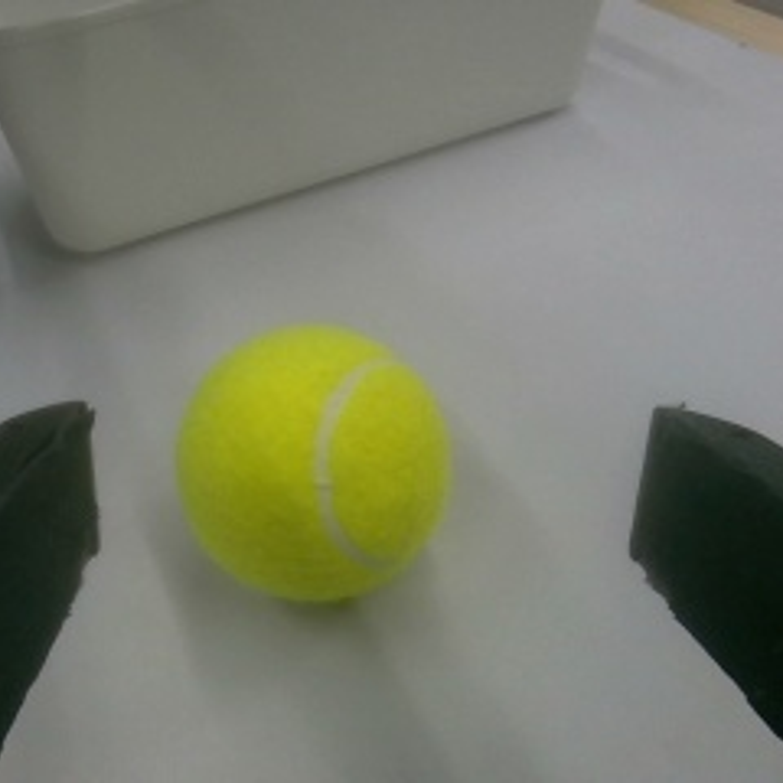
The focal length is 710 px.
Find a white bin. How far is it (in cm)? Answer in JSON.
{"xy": [181, 106], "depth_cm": 26.3}
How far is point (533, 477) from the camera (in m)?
0.210
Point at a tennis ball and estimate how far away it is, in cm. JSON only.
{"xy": [311, 448], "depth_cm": 14.4}
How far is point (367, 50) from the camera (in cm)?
28.0
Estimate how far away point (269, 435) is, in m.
0.147
